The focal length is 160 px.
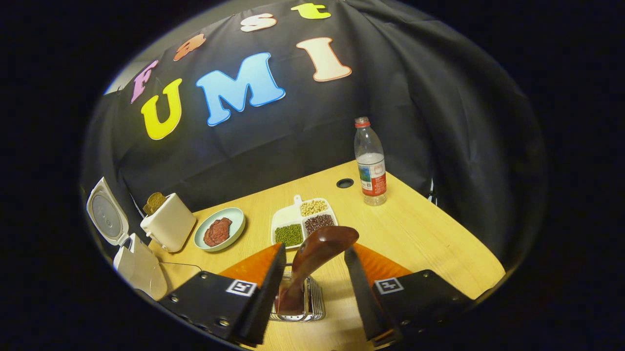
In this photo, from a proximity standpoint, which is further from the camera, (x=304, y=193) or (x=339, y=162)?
(x=339, y=162)

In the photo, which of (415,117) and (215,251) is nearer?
(215,251)

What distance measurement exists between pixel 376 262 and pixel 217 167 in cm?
68.4

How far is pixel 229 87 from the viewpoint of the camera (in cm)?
46.6

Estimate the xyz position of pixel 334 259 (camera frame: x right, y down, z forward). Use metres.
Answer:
(0.037, 0.165, 0.247)

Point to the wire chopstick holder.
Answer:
[299,305]

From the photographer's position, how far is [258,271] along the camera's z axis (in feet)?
0.285

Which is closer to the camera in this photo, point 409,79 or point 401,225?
point 401,225

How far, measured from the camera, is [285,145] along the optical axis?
1.972 feet

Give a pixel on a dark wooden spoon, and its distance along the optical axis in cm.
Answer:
[317,249], 8.6 cm

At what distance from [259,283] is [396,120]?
686 mm

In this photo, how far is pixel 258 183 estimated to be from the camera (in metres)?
0.646

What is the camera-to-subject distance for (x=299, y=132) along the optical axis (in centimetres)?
58.9

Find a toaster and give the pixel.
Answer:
[168, 222]

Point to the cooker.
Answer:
[135,269]

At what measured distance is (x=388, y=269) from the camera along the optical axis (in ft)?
0.273

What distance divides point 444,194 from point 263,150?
30.88 inches

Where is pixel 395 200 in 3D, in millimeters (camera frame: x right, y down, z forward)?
(196, 61, 336)

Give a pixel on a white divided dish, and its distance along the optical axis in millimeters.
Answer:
(300, 219), 369 millimeters

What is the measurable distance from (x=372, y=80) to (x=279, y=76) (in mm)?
379

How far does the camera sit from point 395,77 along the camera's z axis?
0.448 m

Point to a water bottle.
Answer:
[370, 163]

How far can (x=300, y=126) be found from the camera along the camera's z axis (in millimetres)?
579
